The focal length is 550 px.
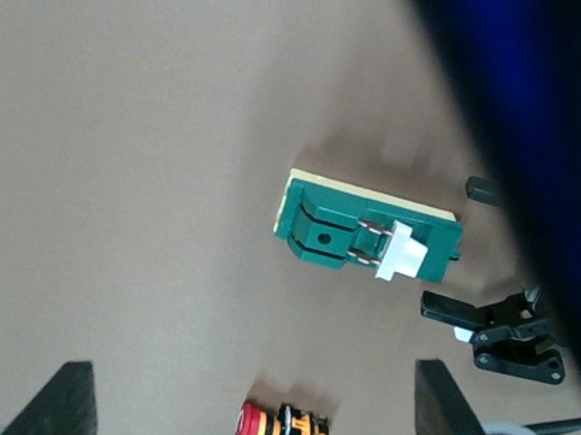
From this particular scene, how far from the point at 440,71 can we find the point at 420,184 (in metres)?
0.08

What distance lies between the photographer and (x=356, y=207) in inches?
13.74

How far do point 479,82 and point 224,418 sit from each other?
13.56 inches

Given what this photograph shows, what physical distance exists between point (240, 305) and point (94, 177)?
0.14 meters

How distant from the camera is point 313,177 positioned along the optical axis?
1.220ft

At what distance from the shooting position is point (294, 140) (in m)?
0.37

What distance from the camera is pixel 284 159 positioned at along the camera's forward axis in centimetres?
37.2

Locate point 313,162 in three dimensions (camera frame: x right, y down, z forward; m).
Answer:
(0.016, -0.038, 0.372)

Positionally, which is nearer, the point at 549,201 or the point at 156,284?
the point at 549,201

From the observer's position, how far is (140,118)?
36.4 cm

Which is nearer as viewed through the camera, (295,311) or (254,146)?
(254,146)

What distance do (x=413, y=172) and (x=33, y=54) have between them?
0.26 m

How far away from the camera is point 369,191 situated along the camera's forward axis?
37.3 cm

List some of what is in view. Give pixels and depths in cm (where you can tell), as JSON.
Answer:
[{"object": "switch", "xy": [370, 234], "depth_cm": 35.7}, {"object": "blue cable", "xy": [515, 48]}]

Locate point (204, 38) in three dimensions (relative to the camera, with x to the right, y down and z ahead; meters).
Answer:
(-0.054, -0.113, 0.339)

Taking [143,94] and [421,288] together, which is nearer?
[143,94]

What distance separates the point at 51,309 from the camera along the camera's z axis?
442 millimetres

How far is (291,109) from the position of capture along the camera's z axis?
1.169 ft
